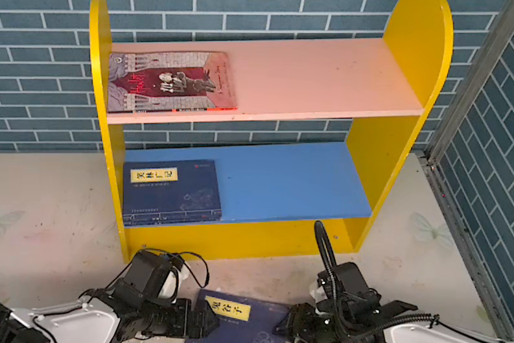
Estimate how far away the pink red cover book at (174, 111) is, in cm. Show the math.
Endpoints: (110, 113), (238, 109)
Actual span ≈ 19.5 cm
Apparent span = √((238 − 110)² + (113 − 109)²) = 128 px
Focal length ≈ 480 px
Depth = focal length × actual span / apparent span = 480 × 19.5 / 128 = 73.1 cm
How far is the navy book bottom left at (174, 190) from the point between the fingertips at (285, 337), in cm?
35.3
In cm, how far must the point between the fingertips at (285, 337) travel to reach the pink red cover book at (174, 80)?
51.7
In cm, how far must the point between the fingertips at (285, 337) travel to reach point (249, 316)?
7.8
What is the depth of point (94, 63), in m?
0.67
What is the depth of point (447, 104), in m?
1.18
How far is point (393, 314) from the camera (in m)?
0.66
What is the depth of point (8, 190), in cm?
118.5
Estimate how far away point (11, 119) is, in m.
1.21
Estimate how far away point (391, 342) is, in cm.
63.3
